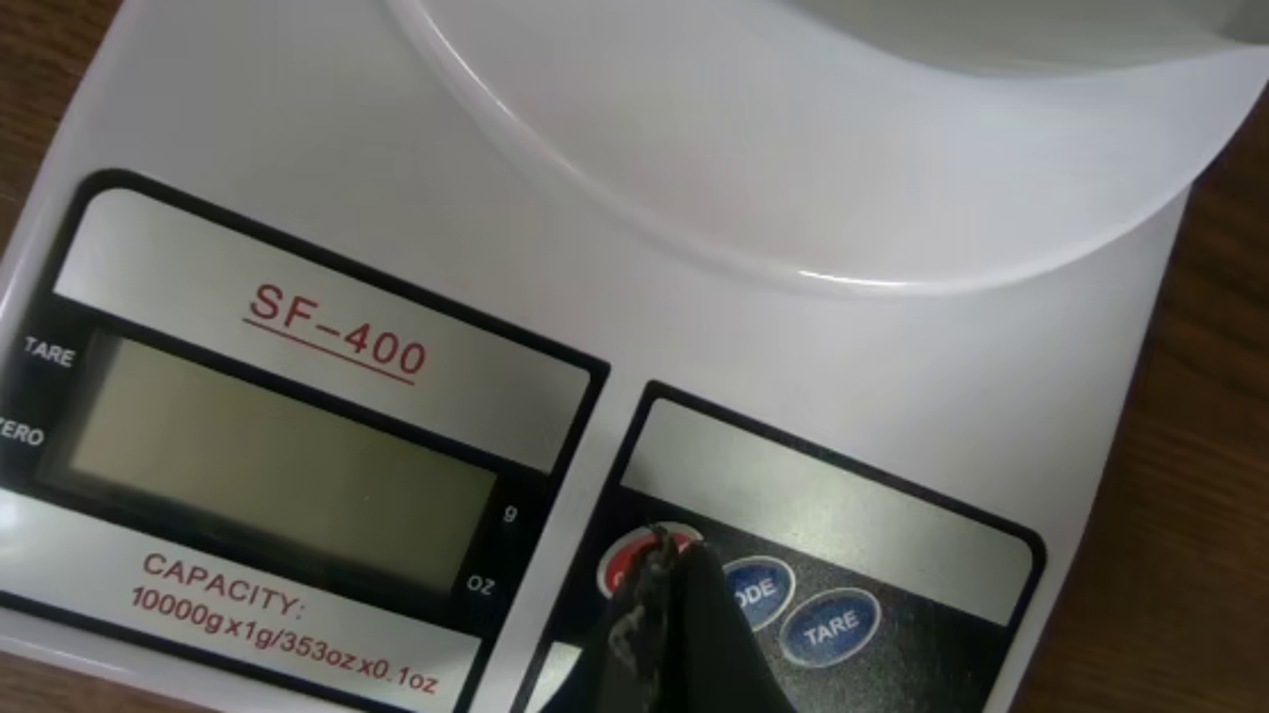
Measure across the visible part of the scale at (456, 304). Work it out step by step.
Physical size ≈ 15.4 cm
Edges: (21, 218), (1103, 462)
Apparent size = sqrt((1103 - 21)^2 + (462 - 218)^2) = 1109 px
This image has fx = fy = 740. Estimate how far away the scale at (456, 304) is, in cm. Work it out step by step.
Distance = focal length * physical size / apparent size = 740 * 15.4 / 1109 = 10.3 cm
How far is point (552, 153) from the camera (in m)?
0.093
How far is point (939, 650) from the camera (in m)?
0.113
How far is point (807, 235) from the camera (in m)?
0.096
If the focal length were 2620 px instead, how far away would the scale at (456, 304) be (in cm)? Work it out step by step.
Distance = focal length * physical size / apparent size = 2620 * 15.4 / 1109 = 36.4 cm
